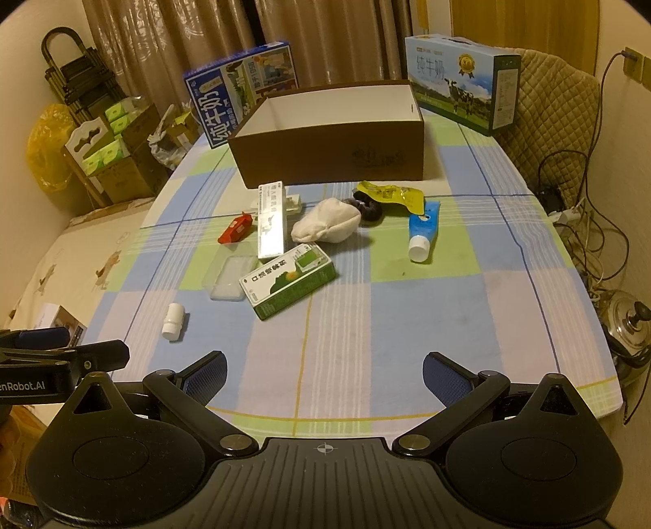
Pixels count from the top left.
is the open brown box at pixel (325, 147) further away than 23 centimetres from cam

Yes.

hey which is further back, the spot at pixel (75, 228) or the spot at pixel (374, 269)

The spot at pixel (75, 228).

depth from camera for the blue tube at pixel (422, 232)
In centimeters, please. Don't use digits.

Forty centimetres.

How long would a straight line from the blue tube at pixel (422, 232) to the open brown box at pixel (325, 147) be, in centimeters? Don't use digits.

Twenty-two centimetres.

